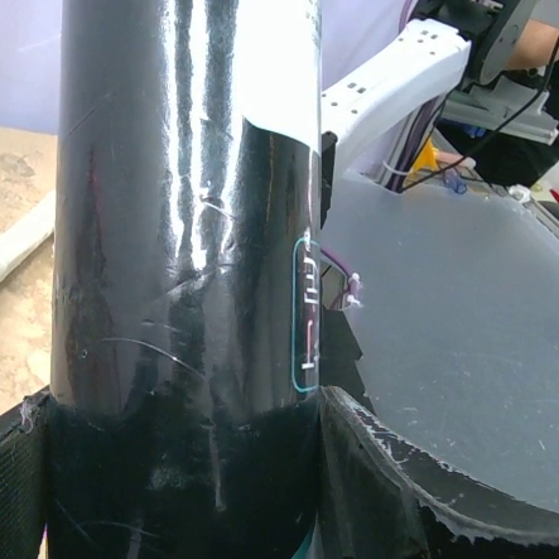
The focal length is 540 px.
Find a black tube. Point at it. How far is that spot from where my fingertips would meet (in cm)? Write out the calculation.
Where the fingertips would meet: pixel (199, 400), depth ~ 14.8 cm
Black tube: pixel (184, 417), depth ~ 10.3 cm
Ahead = object depth - fingertip depth = 10.3 - 14.8 = -4.5 cm
Right of the fingertips ~ 0.0 cm
Down from the fingertips ~ -0.4 cm
Distance = sqrt(ahead**2 + right**2 + down**2) = sqrt((-4.5)**2 + 0.0**2 + (-0.4)**2) = 4.5 cm
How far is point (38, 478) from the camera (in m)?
0.122
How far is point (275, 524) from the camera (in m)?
0.108
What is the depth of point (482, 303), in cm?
59.4
